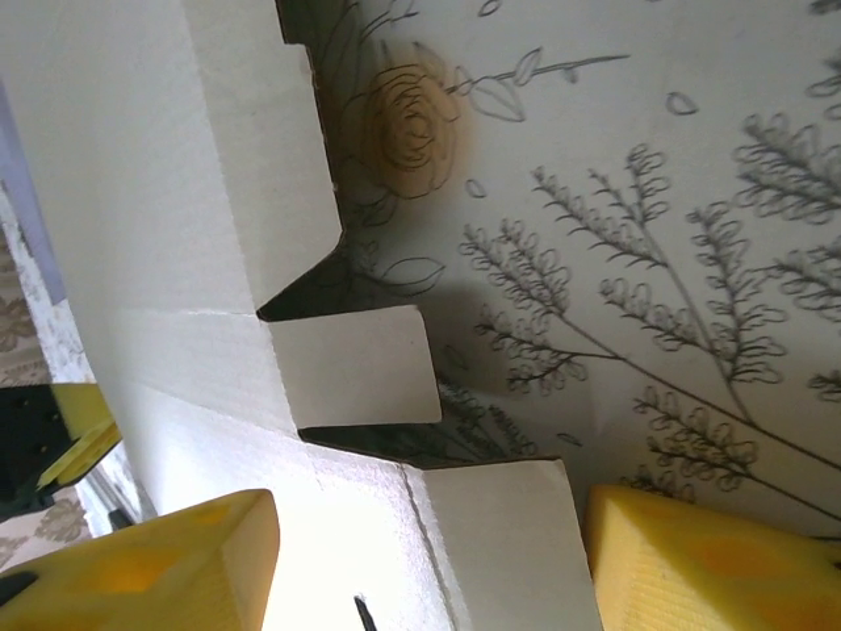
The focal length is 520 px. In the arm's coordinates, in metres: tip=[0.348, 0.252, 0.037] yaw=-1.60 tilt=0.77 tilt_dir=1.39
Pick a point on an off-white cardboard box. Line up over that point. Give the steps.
Off-white cardboard box: at (167, 115)
Going straight down, the gripper lands at: (430, 510)
Error right in the picture ≈ -0.074 m
Error up in the picture ≈ 0.070 m
Picture right, in the arm's axes = (cos(yaw), sin(yaw)) = (cos(-1.60), sin(-1.60)) = (-0.029, -1.000)
Picture up, in the arm's axes = (-sin(yaw), cos(yaw)) = (1.000, -0.029)
Move = error right × picture right + error up × picture up = -0.074 × (-0.029, -1.000) + 0.070 × (1.000, -0.029) = (0.072, 0.072) m
Goal = tip + move = (0.348, 0.252) + (0.072, 0.072) = (0.420, 0.324) m
Distance to move = √(0.072² + 0.072²) = 0.102 m
Lined up to begin with (within 0.02 m)? 0.102 ≥ 0.02, so no
